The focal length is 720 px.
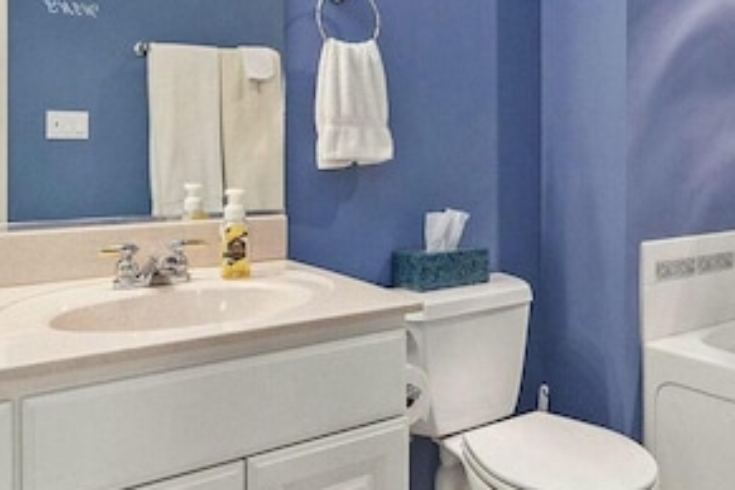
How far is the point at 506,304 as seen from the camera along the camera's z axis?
1874 mm

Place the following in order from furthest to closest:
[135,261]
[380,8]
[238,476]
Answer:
[380,8]
[135,261]
[238,476]

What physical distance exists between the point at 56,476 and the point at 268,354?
1.09 ft

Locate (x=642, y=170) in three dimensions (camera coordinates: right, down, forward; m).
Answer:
(0.79, -0.22, 2.00)

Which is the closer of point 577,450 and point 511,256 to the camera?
point 577,450

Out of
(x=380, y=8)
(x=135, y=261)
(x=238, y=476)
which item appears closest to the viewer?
(x=238, y=476)

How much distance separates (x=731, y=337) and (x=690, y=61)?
85 centimetres

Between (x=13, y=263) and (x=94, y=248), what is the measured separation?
0.49 ft

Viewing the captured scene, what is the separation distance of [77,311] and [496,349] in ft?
3.33

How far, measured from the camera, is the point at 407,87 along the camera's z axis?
6.40 ft

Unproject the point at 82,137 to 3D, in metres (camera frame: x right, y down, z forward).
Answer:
(-0.60, -0.23, 1.56)

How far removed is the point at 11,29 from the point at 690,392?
1.87m

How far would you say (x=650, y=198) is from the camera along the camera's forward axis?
2.03m

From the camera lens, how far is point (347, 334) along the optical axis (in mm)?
1283

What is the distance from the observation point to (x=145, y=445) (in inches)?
43.9

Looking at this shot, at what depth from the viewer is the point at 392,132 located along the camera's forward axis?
6.37ft

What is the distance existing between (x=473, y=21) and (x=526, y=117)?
34cm

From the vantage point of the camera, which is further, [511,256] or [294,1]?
[511,256]

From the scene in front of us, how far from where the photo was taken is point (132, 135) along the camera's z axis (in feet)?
5.27

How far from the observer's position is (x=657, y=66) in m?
1.99

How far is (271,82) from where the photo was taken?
1740mm

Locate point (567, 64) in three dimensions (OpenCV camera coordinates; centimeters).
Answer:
(60, -54, 208)

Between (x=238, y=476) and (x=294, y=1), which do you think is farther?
(x=294, y=1)
